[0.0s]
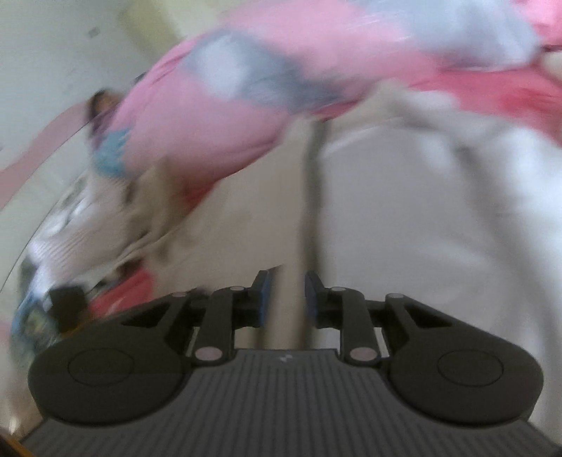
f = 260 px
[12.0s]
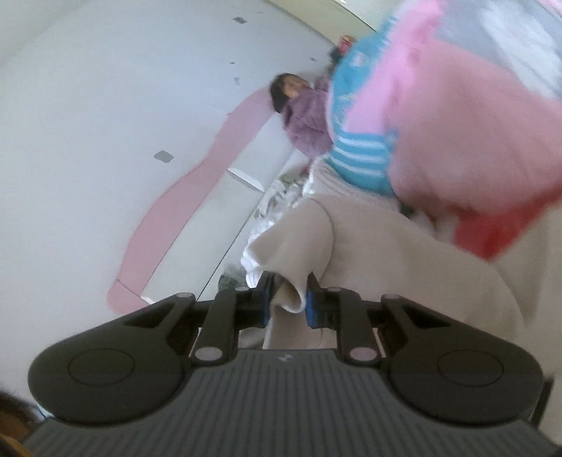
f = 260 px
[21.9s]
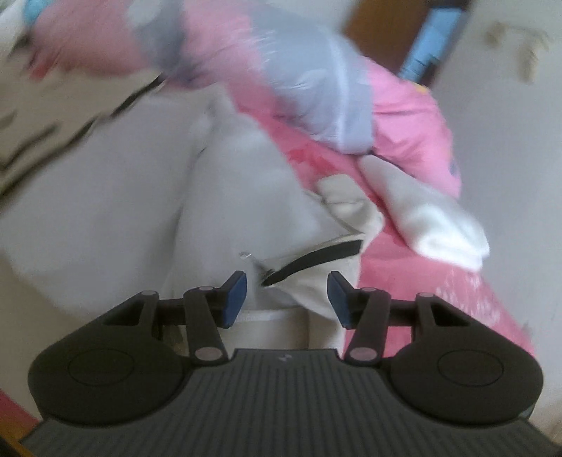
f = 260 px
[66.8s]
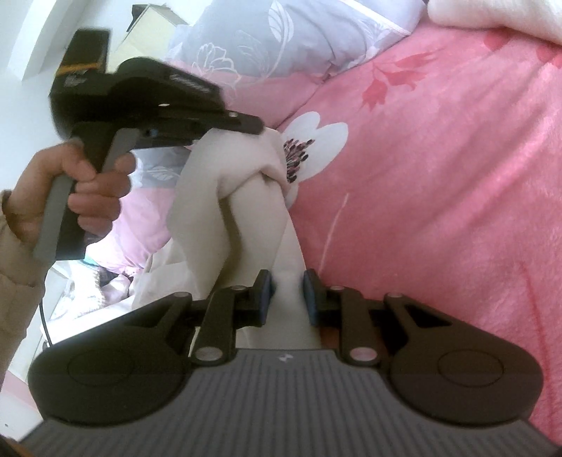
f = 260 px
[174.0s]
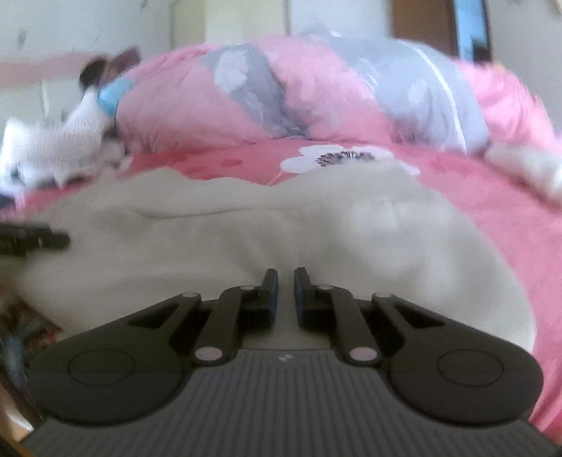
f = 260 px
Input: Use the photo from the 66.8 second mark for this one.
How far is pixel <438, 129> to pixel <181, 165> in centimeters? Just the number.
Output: 45.7
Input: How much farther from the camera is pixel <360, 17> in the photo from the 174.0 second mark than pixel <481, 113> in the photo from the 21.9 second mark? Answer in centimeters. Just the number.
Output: 77.0
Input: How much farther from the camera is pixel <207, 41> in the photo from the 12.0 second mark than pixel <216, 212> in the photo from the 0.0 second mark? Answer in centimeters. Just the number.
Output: 89.1
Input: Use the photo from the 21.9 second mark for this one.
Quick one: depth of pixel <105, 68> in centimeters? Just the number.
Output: 38.3
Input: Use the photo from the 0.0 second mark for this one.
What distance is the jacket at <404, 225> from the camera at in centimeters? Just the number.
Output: 19.5
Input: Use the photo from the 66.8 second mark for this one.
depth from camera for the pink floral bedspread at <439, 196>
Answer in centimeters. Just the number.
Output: 12.5
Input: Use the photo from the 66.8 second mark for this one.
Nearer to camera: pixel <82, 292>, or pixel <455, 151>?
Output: pixel <455, 151>
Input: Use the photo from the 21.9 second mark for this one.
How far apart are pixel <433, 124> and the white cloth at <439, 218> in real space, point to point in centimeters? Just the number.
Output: 37.3
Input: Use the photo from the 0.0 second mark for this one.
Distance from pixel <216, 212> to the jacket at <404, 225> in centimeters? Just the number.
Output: 28.8
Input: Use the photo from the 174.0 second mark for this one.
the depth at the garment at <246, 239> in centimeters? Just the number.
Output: 16.6
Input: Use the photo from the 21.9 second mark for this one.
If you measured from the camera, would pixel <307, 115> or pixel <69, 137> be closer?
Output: pixel <69, 137>
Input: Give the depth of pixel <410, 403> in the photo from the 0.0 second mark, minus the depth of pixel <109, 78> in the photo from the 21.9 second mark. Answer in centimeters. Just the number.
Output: -36.3
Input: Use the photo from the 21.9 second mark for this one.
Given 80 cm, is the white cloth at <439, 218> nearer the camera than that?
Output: Yes.
